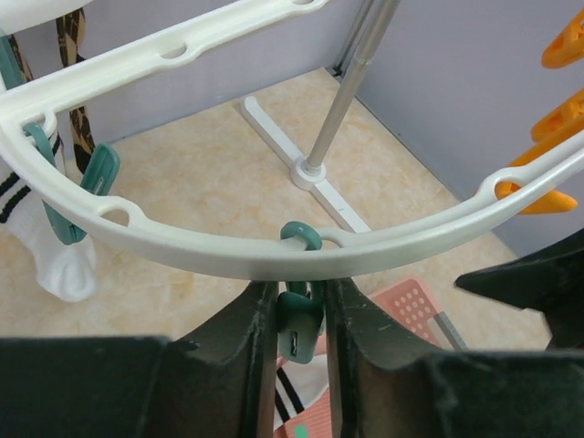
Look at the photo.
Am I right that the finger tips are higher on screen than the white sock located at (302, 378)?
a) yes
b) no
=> a) yes
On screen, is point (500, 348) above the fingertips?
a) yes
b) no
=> b) no
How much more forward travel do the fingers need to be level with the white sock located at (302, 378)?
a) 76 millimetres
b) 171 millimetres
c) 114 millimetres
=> a) 76 millimetres
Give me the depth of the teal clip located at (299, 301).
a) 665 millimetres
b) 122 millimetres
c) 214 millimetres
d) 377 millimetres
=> b) 122 millimetres
